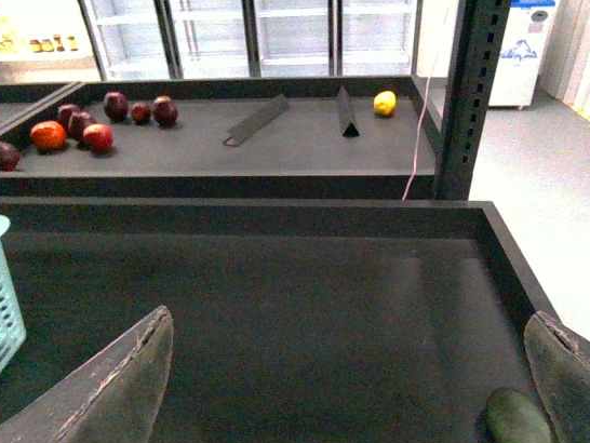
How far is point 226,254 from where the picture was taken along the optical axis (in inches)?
31.28

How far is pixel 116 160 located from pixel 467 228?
2.940 feet

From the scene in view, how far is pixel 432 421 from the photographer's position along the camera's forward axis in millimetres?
490

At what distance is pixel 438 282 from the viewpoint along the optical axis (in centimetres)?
70.0

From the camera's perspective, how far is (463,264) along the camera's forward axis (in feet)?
2.416

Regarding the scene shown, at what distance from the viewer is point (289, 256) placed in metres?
0.779

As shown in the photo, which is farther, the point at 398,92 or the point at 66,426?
the point at 398,92

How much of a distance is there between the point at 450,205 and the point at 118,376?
76.8cm

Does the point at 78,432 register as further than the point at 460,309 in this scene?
No

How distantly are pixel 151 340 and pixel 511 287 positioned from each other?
65.5 centimetres

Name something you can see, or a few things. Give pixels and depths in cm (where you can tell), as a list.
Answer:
- yellow fruit [386,104]: 131.7 cm
- green oval fruit [521,432]
- shelf post [475,84]: 67.6 cm

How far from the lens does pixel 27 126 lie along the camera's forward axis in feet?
4.209

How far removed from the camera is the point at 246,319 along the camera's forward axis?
0.653 metres

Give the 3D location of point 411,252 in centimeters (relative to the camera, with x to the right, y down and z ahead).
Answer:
(21.1, 5.6, 77.4)

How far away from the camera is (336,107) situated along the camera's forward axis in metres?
1.435

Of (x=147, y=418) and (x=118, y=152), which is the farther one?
(x=118, y=152)

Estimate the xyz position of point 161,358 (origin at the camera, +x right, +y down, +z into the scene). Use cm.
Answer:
(-2.8, 2.9, 9.2)

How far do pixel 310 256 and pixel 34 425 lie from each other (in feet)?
2.347
